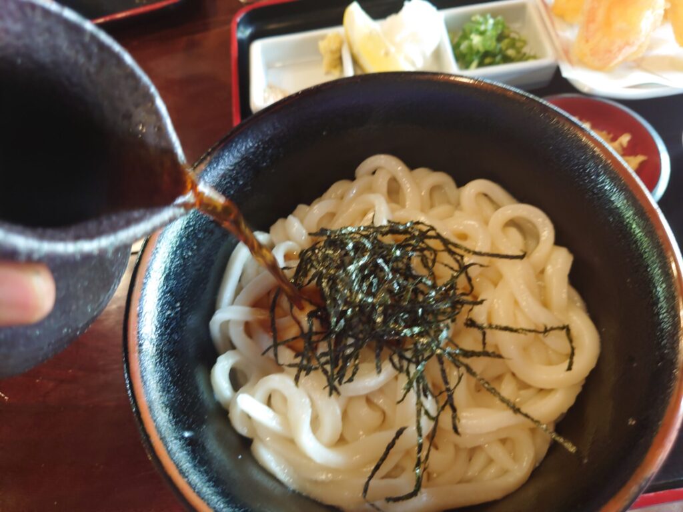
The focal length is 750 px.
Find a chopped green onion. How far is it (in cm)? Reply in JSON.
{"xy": [488, 43], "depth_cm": 37.1}
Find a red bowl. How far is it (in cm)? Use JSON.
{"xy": [620, 125], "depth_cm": 34.2}
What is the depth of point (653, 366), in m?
0.235
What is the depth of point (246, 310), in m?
0.281
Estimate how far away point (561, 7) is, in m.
0.374
